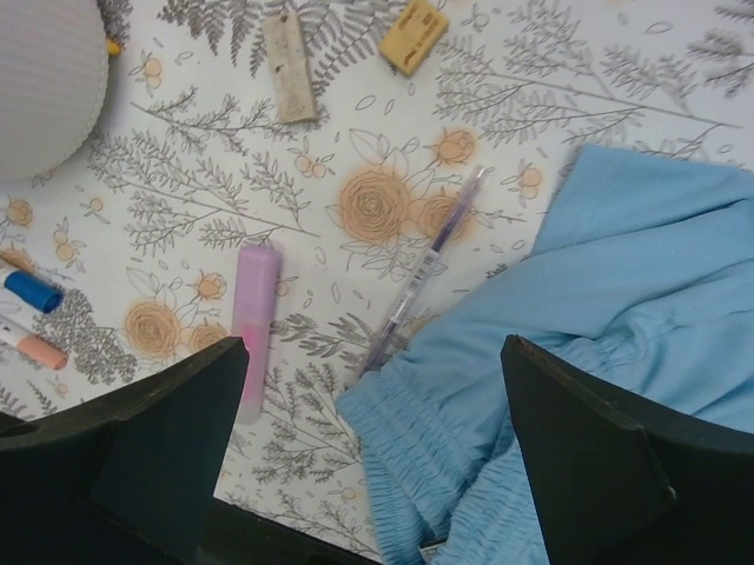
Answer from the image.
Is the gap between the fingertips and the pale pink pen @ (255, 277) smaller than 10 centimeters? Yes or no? No.
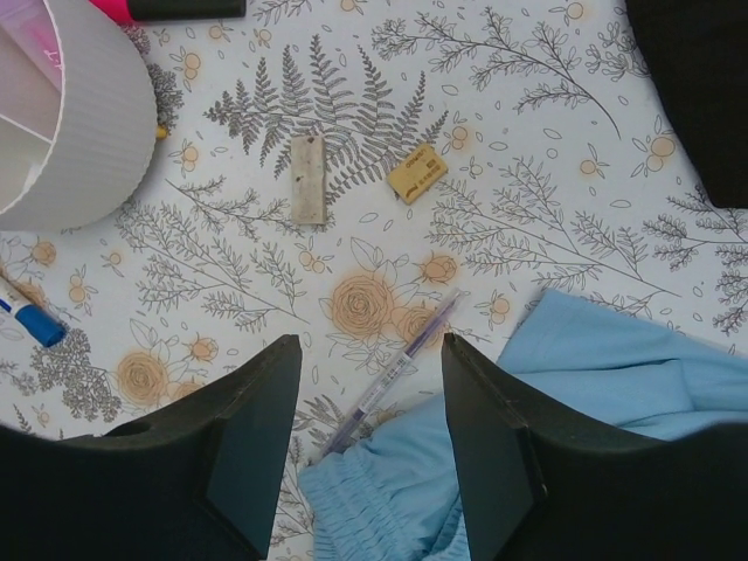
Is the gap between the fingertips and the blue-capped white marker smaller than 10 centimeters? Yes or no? No.
